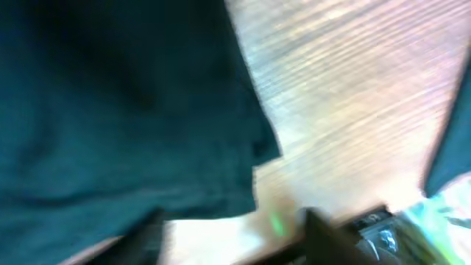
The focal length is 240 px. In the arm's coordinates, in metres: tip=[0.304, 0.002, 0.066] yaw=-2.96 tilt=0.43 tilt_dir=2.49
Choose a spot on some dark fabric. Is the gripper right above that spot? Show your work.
Dark fabric: at (450, 165)
Going straight down, the gripper lands at: (200, 114)
Gap right in the image ≈ 0.296 m
Gap up in the image ≈ -0.137 m
Image right, in the arm's axes = (cos(yaw), sin(yaw)) = (cos(-2.96), sin(-2.96)) = (-0.984, -0.181)
Image up, in the arm's axes = (-sin(yaw), cos(yaw)) = (0.181, -0.984)
Move = gap right × image right + gap up × image up = 0.296 × (-0.984, -0.181) + (-0.137) × (0.181, -0.984) = (-0.316, 0.081) m
Target = tip + move = (0.304, 0.002) + (-0.316, 0.081) = (-0.012, 0.083) m
Length of the move = √((-0.316)² + 0.081²) = 0.326 m
Lined up (within 0.02 m)? 0.326 ≥ 0.02, so no
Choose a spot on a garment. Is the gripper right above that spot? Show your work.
Garment: at (136, 132)
Going straight down, the gripper lands at: (200, 114)
Gap right in the image ≈ -0.039 m
Gap up in the image ≈ -0.005 m
Image right, in the arm's axes = (cos(yaw), sin(yaw)) = (cos(-2.96), sin(-2.96)) = (-0.984, -0.181)
Image up, in the arm's axes = (-sin(yaw), cos(yaw)) = (0.181, -0.984)
Move = gap right × image right + gap up × image up = -0.039 × (-0.984, -0.181) + (-0.005) × (0.181, -0.984) = (0.037, 0.012) m
Target = tip + move = (0.304, 0.002) + (0.037, 0.012) = (0.341, 0.014) m
Length of the move = √(0.037² + 0.012²) = 0.039 m
Lined up (within 0.02 m)? 0.039 ≥ 0.02, so no
